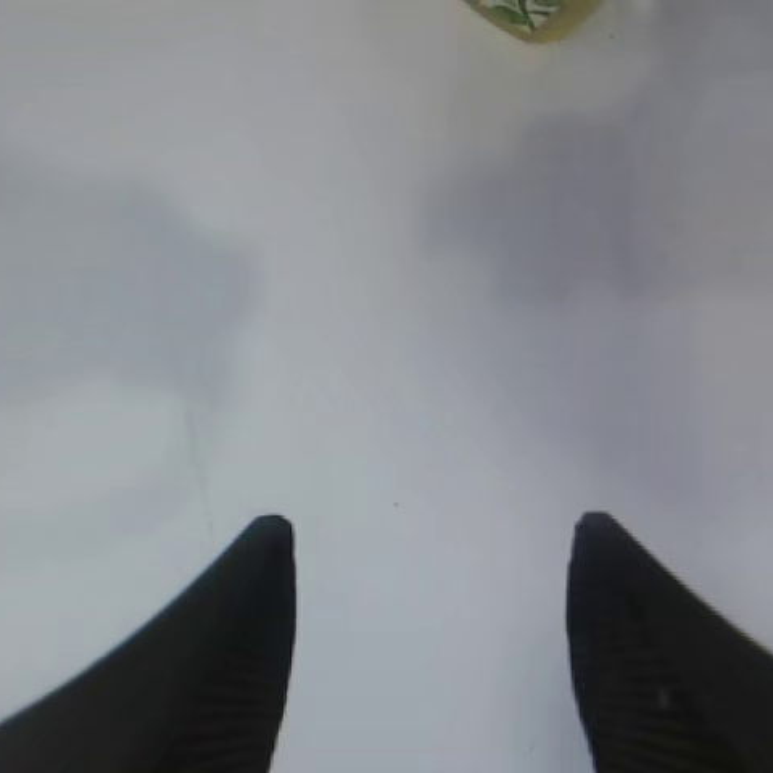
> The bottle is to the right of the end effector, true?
yes
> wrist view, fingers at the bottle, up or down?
up
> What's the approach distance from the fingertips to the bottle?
approximately 16.0 centimetres
